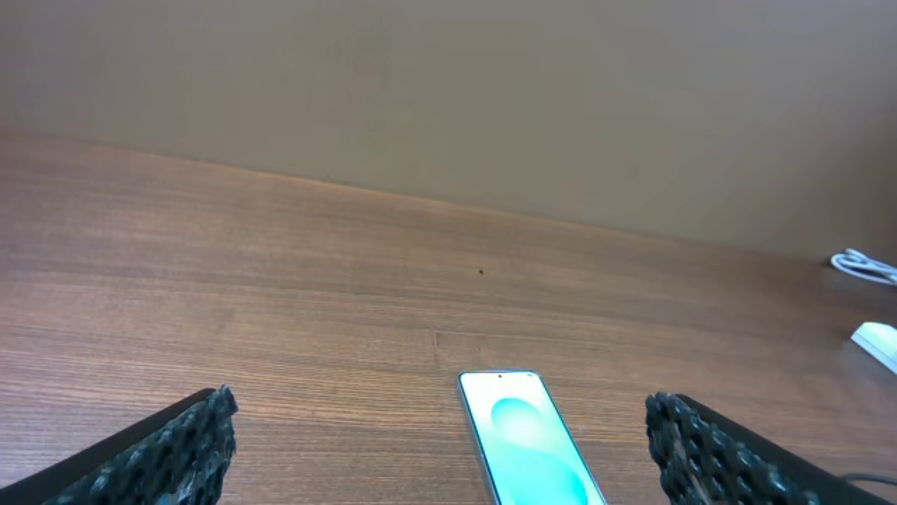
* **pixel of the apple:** Apple not found
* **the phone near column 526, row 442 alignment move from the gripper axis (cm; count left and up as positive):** [-5, -17]
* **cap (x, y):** Not in this picture
